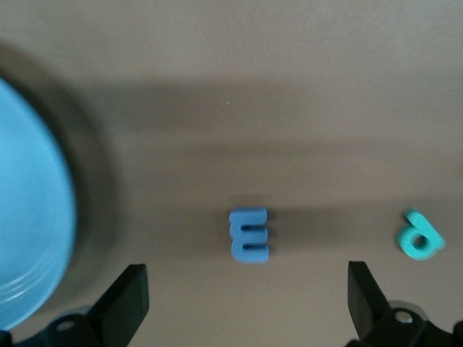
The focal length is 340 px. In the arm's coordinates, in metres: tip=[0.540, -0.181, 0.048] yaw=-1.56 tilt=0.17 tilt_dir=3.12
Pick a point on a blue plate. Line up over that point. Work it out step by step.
Blue plate: pixel (32, 197)
Where the gripper would land: (255, 217)
Offset right in the picture: about -0.139 m
Offset up in the picture: about 0.016 m
Picture right, in the arm's axes = (cos(yaw), sin(yaw)) = (cos(-1.56), sin(-1.56)) = (0.011, -1.000)
Picture up, in the arm's axes = (-sin(yaw), cos(yaw)) = (1.000, 0.011)
Move = offset right * picture right + offset up * picture up = -0.139 * (0.011, -1.000) + 0.016 * (1.000, 0.011) = (0.014, 0.139) m
New position = tip + move = (0.540, -0.181) + (0.014, 0.139) = (0.554, -0.042) m
Distance to move = sqrt(0.014^2 + 0.139^2) = 0.140 m
Lined up before the move (within 0.02 m)? 0.140 >= 0.02, so no
